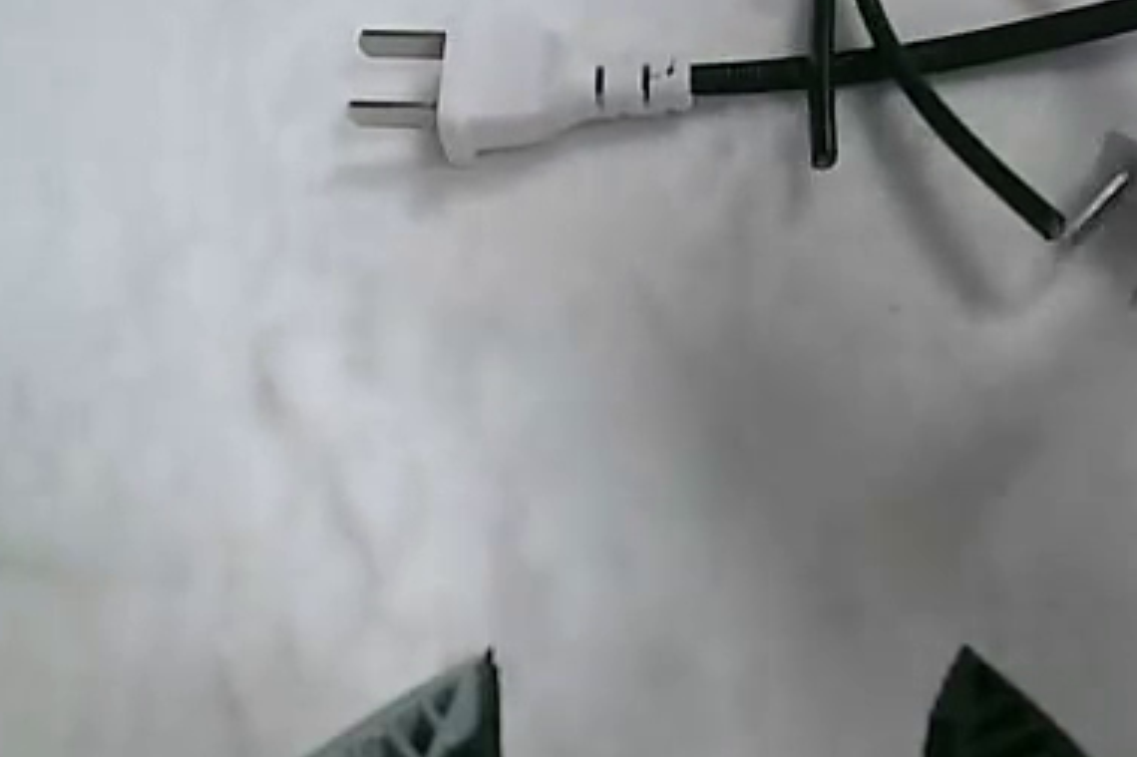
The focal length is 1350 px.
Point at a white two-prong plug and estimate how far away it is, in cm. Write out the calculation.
Position in the image: (513, 82)
Edge pixels: (350, 102), (690, 76)
Size in the image = sqrt((690 - 350)**2 + (102 - 76)**2) = 341 px
Real size ~ 5.6 cm
Distance = focal length * real size / size in the image = 1350 * 5.6 / 341 = 22.2 cm
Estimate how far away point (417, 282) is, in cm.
20.9
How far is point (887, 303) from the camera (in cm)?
19.1
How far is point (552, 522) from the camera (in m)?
0.192
